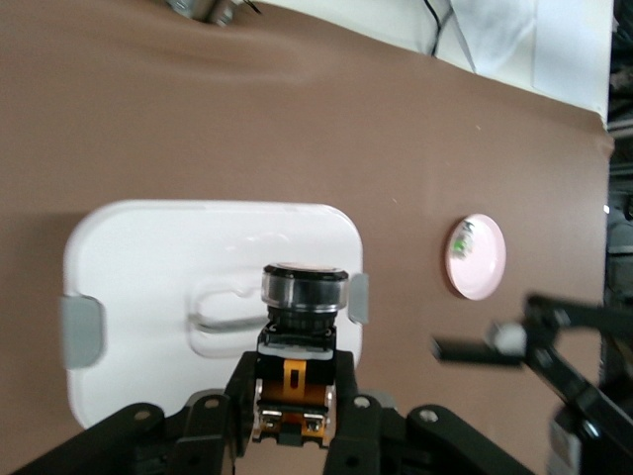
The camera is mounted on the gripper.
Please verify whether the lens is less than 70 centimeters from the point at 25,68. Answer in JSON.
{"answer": true}
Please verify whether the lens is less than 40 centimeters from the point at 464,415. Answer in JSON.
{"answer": false}
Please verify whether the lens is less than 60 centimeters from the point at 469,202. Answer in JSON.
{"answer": false}
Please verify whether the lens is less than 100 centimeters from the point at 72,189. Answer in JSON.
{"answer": true}
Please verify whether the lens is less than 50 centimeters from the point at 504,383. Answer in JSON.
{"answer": false}
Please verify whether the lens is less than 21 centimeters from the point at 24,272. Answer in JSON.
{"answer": false}
